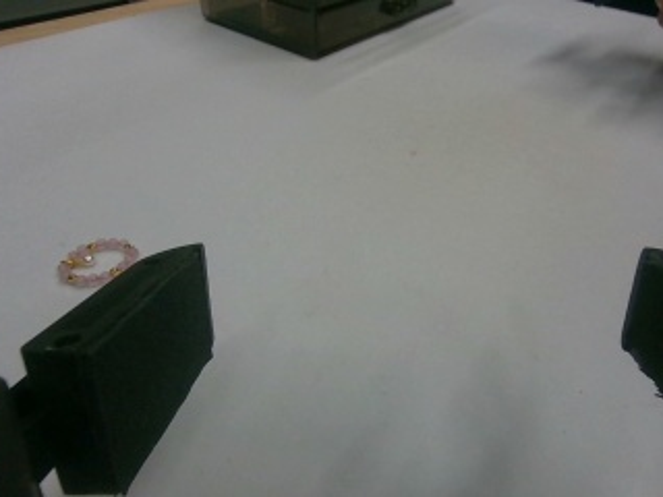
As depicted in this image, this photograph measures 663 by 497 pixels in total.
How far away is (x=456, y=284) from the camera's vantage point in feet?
0.617

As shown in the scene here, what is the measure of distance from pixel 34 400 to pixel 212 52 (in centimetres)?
35.1

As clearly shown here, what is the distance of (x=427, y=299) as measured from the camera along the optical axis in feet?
0.598

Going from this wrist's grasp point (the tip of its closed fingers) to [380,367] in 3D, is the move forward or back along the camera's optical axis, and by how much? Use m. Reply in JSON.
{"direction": "forward", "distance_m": 0.047}

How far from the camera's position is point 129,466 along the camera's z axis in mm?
67

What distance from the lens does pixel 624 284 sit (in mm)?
188

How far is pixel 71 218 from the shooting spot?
21.7 centimetres

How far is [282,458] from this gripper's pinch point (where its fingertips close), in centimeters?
7.1

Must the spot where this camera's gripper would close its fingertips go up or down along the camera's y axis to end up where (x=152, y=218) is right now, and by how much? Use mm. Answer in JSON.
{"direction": "up", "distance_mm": 22}

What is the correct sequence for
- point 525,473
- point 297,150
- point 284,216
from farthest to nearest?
1. point 297,150
2. point 284,216
3. point 525,473

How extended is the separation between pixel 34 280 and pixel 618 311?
0.782 ft

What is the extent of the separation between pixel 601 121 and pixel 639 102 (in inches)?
2.17

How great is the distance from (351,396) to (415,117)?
20.3 centimetres

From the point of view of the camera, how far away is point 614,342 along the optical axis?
0.545 ft

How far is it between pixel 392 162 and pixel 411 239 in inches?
2.52

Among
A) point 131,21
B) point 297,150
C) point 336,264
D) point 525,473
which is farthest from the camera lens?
point 131,21

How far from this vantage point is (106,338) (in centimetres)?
6.3

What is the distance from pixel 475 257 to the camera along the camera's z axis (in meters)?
0.200

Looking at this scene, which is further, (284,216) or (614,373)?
(284,216)

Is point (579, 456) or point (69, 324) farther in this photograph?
point (579, 456)

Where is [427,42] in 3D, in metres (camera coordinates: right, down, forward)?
(0.087, -0.184, 0.394)

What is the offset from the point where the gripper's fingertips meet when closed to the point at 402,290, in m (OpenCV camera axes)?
(0.009, 0.010, 0.073)

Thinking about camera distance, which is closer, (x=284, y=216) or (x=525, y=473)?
(x=525, y=473)

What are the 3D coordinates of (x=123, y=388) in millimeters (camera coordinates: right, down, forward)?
(-29, 20, 66)

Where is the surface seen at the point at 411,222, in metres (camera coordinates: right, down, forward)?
(0.039, -0.013, 0.217)

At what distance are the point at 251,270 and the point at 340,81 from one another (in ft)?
0.637

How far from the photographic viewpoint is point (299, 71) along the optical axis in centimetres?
34.0
